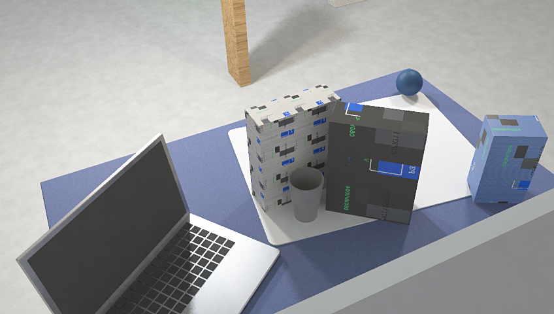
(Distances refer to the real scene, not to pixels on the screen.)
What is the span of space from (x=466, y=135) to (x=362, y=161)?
40.0 centimetres

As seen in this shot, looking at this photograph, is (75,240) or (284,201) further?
(284,201)

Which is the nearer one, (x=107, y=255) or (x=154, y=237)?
(x=107, y=255)

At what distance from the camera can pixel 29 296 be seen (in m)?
1.756

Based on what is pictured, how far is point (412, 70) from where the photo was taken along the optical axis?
127.4cm

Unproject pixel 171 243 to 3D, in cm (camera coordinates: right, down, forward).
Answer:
(-19.6, 15.9, 95.3)

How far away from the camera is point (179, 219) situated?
98.3 centimetres

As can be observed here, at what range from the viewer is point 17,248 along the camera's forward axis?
6.296ft

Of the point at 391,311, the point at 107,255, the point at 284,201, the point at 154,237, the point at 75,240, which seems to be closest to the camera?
the point at 391,311

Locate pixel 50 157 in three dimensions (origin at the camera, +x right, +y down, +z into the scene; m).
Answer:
(-1.020, 0.004, 2.314)

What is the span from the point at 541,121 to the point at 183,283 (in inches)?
82.67

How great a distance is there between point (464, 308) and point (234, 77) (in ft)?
7.728

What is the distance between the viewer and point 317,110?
0.922 m

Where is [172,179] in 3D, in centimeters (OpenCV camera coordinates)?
(-19.2, 4.1, 94.5)

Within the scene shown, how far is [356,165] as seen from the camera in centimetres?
92.0

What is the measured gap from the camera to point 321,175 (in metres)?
0.955

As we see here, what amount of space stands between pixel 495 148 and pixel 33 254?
778 mm

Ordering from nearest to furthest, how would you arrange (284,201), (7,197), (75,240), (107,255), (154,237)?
(75,240) < (107,255) < (154,237) < (284,201) < (7,197)

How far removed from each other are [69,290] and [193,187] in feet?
1.182

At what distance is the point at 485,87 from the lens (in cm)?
263.2

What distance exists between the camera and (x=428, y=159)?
3.676ft

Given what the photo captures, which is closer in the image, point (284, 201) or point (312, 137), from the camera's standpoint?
point (312, 137)

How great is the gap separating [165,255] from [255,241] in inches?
6.46
